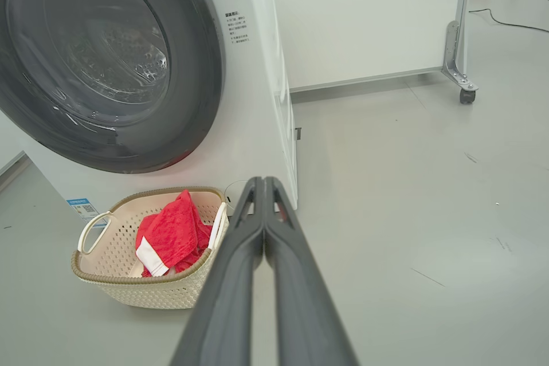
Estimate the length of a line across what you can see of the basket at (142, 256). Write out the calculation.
Actual size ≈ 25.1 cm
Edge pixels: (123, 303), (172, 188)
Size in the image = √((172 − 123)² + (303 − 188)²) = 125 px
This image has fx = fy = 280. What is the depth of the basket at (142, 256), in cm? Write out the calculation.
Distance from the camera = focal length × actual size ÷ size in the image = 280 × 25.1 ÷ 125 = 56.2 cm
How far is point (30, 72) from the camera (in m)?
0.525
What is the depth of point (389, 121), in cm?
92.1
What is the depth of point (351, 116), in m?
1.005
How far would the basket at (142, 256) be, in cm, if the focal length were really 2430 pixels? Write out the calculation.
Distance from the camera = focal length × actual size ÷ size in the image = 2430 × 25.1 ÷ 125 = 487.9 cm
